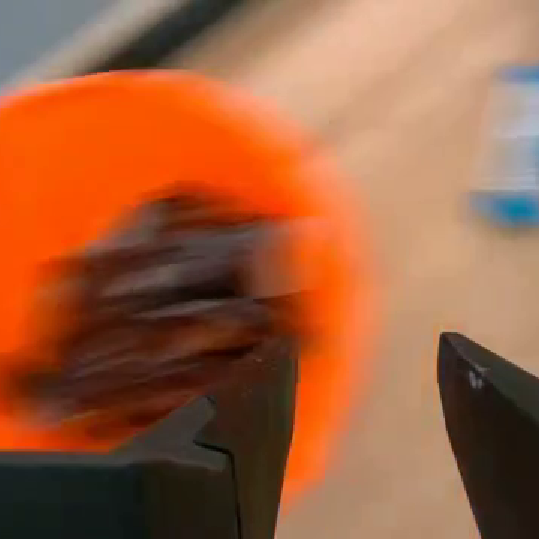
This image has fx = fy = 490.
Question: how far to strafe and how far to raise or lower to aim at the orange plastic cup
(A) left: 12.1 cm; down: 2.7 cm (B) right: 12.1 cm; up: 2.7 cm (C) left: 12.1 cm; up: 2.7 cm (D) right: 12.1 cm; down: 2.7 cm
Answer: (C)

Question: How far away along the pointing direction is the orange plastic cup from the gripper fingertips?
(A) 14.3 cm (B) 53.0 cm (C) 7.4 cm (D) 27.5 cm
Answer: (C)

